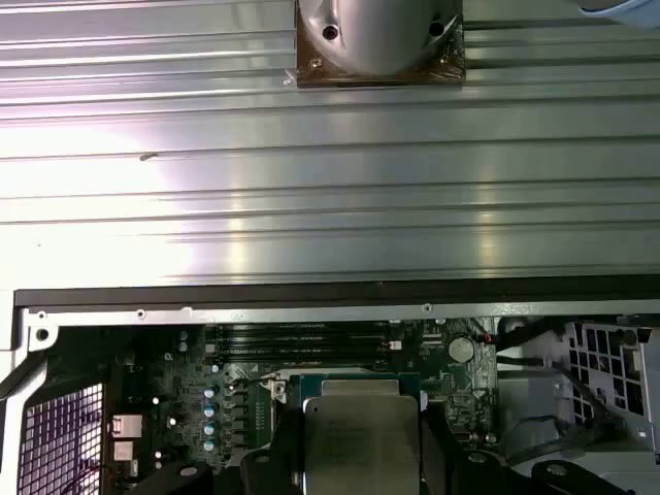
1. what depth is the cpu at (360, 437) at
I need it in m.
0.149 meters
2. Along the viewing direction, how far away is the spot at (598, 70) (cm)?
38.2 centimeters
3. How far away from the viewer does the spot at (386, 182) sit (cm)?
38.2 centimeters
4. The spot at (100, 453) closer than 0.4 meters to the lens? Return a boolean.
true
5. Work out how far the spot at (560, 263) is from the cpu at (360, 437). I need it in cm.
30.0 centimeters
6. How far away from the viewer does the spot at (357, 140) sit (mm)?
386 millimeters
